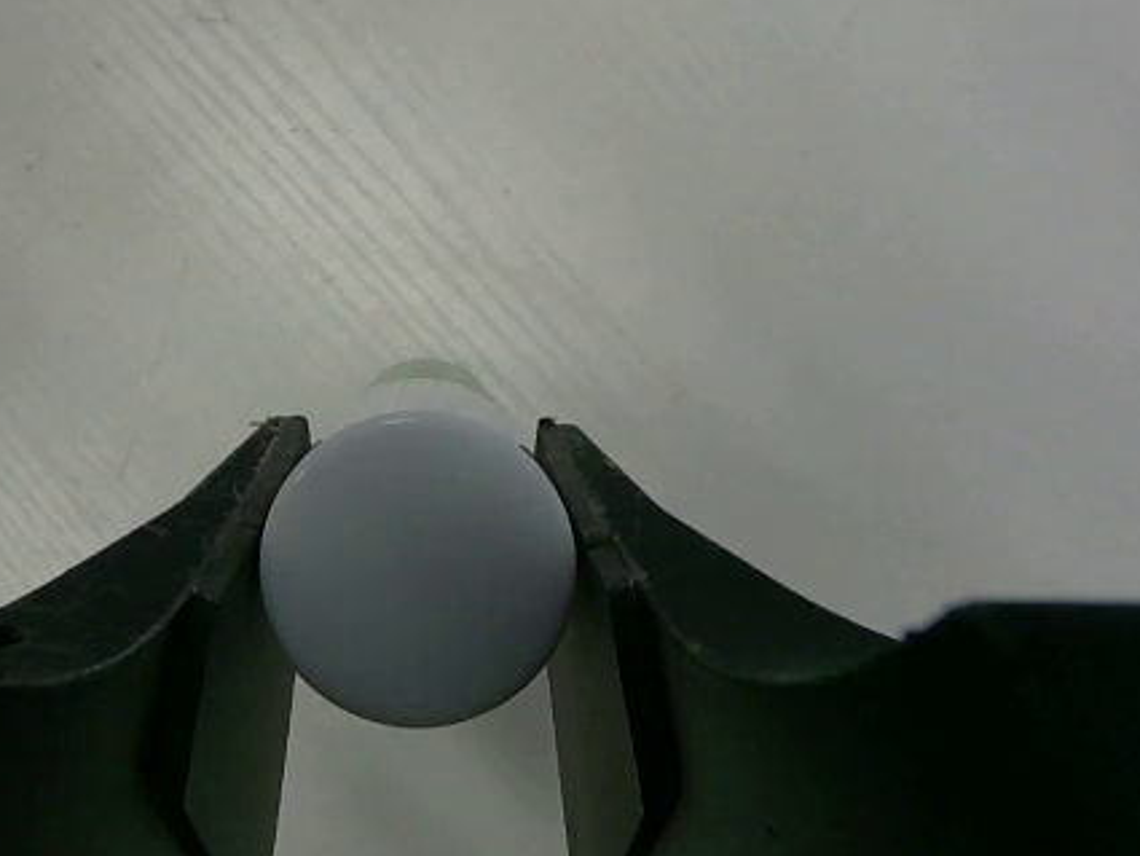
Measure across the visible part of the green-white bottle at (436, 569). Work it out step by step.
Real size ≈ 2.9 cm
Edge pixels: (308, 456), (543, 664)
Apparent size = √((543 − 308)² + (664 − 456)²) = 314 px
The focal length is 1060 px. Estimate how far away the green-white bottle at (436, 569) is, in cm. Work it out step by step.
Depth = focal length × real size / apparent size = 1060 × 2.9 / 314 = 9.8 cm
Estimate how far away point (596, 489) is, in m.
0.111
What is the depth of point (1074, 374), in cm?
22.9
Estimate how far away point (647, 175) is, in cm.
23.0
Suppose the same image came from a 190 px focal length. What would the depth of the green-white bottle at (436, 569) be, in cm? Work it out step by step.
Depth = focal length × real size / apparent size = 190 × 2.9 / 314 = 1.8 cm
